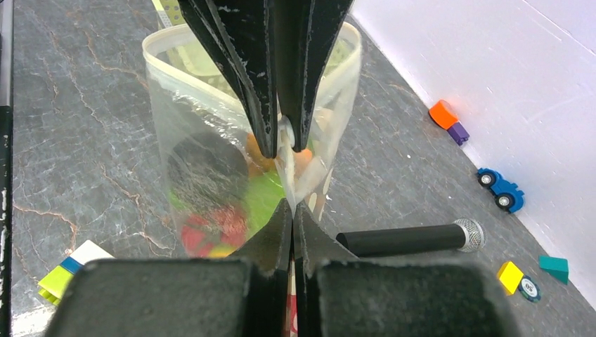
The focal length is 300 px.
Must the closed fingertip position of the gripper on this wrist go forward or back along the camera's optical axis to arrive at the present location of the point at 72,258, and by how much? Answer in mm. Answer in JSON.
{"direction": "forward", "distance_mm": 118}

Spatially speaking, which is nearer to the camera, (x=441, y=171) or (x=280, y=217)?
(x=280, y=217)

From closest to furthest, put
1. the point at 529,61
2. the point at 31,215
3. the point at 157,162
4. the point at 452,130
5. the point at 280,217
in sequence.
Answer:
the point at 280,217, the point at 31,215, the point at 157,162, the point at 529,61, the point at 452,130

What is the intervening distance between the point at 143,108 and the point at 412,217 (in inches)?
16.74

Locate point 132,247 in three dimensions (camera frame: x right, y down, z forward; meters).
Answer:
(-0.172, 0.082, 0.317)

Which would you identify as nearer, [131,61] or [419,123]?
[131,61]

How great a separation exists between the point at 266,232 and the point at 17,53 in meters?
0.518

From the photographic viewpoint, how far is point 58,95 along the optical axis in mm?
395

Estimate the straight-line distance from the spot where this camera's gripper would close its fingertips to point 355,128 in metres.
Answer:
0.420

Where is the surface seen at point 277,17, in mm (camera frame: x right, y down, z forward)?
(-6, -51, 101)

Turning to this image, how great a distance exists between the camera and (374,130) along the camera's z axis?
1.830 ft

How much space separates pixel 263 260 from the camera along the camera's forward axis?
0.076m

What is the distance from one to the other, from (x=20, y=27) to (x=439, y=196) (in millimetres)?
697

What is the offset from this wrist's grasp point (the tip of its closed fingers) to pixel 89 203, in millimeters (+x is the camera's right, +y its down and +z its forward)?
(-224, 21, 179)

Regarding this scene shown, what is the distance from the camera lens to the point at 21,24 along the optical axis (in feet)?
1.456

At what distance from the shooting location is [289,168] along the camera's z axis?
0.437 ft

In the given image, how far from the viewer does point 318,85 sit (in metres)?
0.117

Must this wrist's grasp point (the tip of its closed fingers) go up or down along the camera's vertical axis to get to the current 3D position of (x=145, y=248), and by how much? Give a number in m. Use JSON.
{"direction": "down", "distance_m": 0.068}

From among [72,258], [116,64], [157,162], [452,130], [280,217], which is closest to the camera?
[280,217]

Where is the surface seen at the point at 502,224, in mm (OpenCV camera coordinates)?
(355, 95, 520)

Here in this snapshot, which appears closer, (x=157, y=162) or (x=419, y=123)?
(x=157, y=162)

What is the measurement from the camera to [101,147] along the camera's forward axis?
0.372m

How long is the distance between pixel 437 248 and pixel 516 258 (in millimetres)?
181

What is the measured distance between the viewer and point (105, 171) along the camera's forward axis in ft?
1.166

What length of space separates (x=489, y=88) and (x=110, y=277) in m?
0.691

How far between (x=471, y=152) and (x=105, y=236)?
646 mm

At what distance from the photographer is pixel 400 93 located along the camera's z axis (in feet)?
2.178
